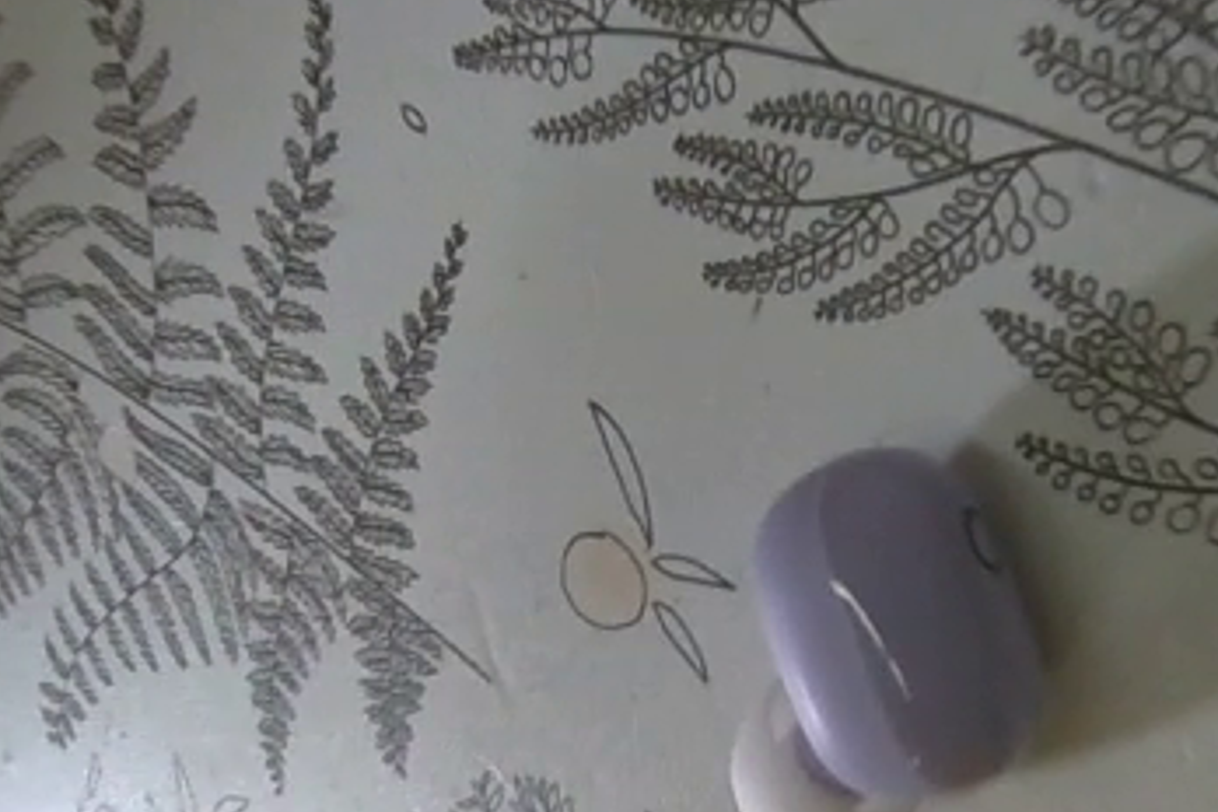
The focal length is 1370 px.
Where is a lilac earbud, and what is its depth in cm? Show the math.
Pixel: (908, 701)
Endpoints: (771, 643), (1039, 671)
Apparent size = sqrt((1039 - 771)**2 + (671 - 643)**2) = 269 px
True size ~ 1.6 cm
Distance from the camera = focal length * true size / apparent size = 1370 * 1.6 / 269 = 8.1 cm
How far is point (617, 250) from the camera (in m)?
0.101
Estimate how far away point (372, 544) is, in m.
0.125
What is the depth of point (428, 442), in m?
0.118
